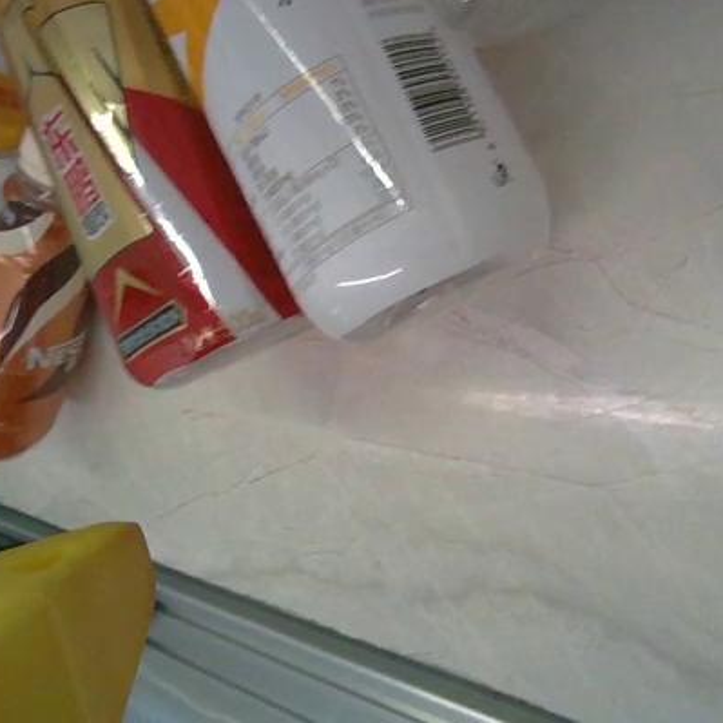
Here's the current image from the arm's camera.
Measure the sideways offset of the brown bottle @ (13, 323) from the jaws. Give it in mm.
left 179 millimetres
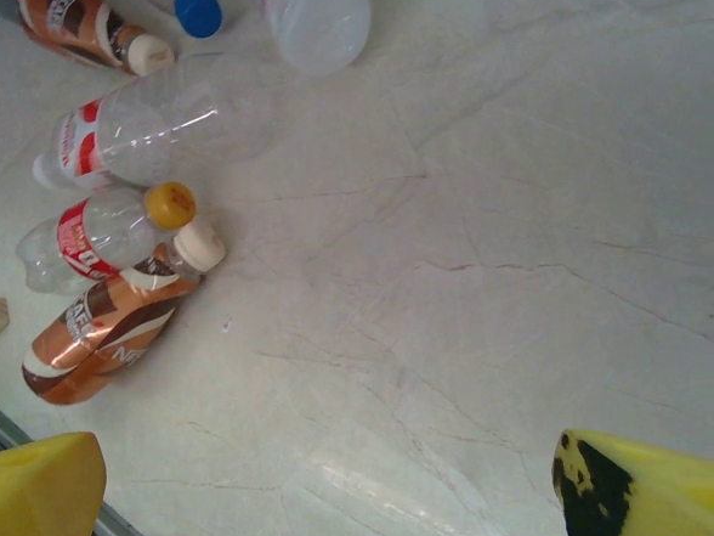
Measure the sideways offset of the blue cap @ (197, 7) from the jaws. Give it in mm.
left 87 millimetres
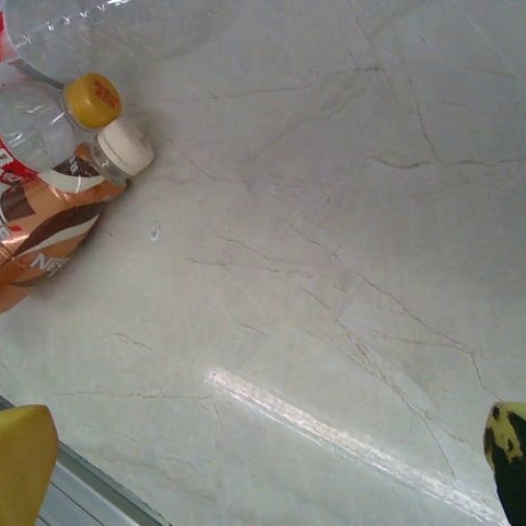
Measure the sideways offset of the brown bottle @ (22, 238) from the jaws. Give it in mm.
left 147 millimetres
